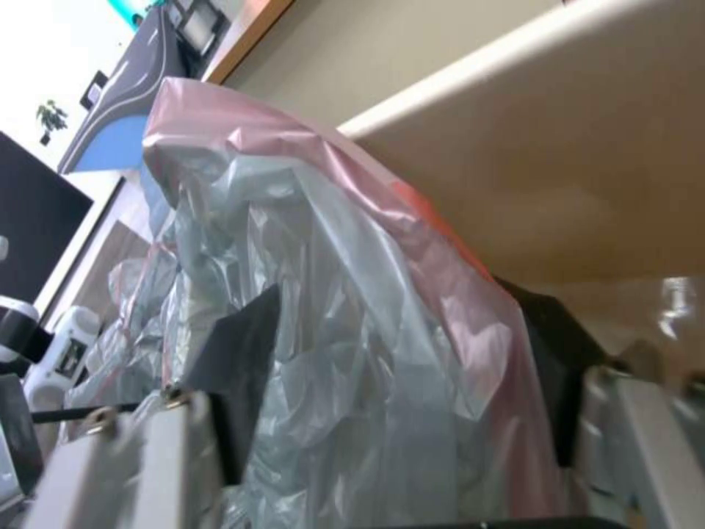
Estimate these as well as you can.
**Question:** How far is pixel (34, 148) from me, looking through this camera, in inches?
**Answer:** 189.4 inches

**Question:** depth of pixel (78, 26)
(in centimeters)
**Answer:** 463.8 centimeters

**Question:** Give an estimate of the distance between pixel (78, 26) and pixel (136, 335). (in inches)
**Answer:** 201.6 inches

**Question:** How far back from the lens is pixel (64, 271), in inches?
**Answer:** 202.4 inches

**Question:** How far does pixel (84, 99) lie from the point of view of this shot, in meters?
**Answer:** 4.928 meters

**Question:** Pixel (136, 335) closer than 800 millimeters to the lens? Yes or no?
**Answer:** no

